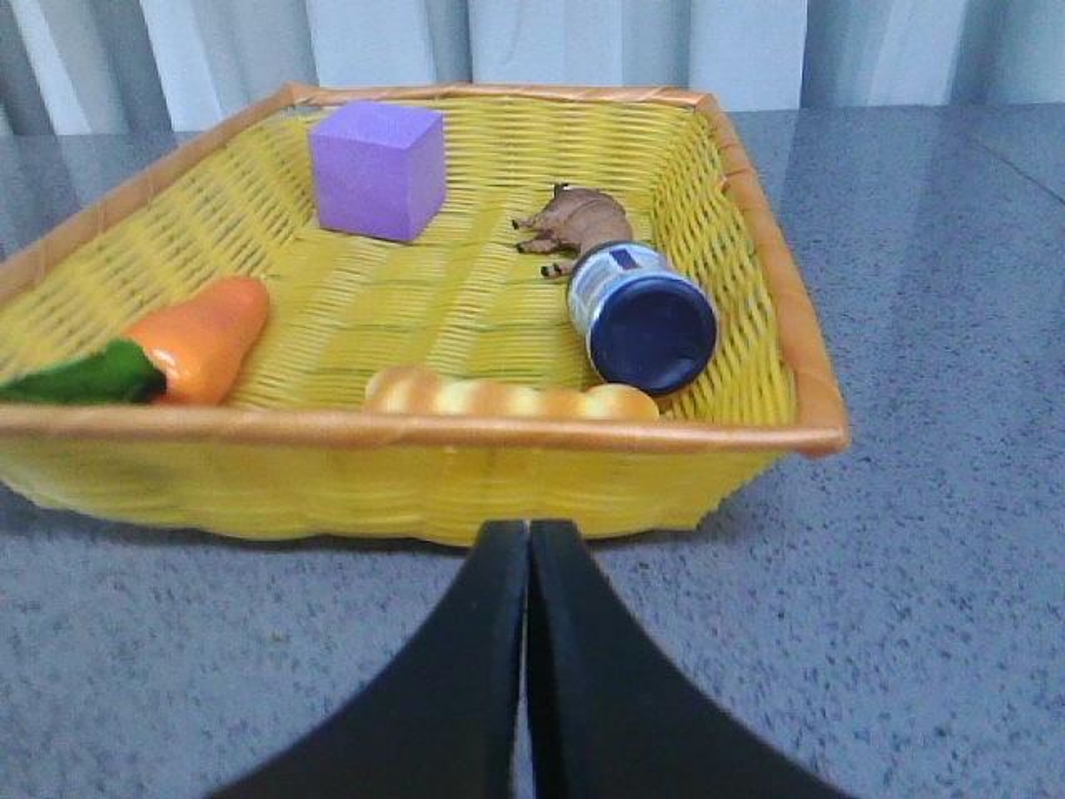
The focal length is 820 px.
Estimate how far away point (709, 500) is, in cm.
25.3
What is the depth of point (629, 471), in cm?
23.2
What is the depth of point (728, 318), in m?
0.320
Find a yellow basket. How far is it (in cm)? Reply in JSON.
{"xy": [287, 461], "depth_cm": 23.1}
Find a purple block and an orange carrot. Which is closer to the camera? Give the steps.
Purple block: pixel (378, 162), depth ≈ 45.2 cm
Orange carrot: pixel (197, 340), depth ≈ 31.8 cm
Compare the depths: 31.8 < 45.2
Answer: orange carrot
